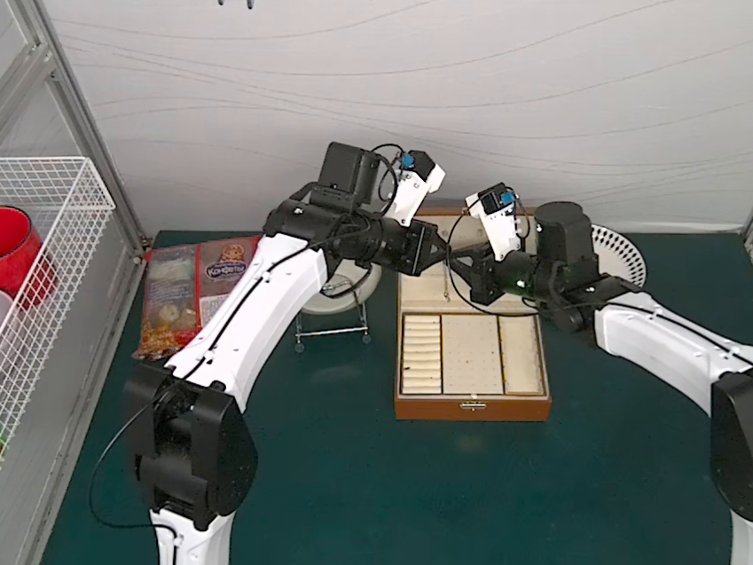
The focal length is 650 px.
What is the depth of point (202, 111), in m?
1.05
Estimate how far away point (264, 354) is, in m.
0.58
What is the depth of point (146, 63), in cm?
98.9
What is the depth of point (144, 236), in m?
1.26
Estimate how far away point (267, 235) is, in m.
0.64
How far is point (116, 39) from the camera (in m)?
0.96
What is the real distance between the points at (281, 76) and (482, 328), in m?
0.50
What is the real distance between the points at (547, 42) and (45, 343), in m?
0.78
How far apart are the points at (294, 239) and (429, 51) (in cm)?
49.7
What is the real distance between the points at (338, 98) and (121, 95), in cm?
34.4
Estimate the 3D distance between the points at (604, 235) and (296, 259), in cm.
74.6
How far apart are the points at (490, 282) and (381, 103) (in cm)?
41.2
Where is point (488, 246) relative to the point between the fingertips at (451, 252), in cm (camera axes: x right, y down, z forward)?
4.6, -0.6, -3.4
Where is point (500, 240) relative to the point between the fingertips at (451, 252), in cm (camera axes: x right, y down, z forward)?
6.2, -1.3, -3.2
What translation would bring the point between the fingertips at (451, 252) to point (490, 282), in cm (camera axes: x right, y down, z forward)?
4.8, 4.1, -3.2
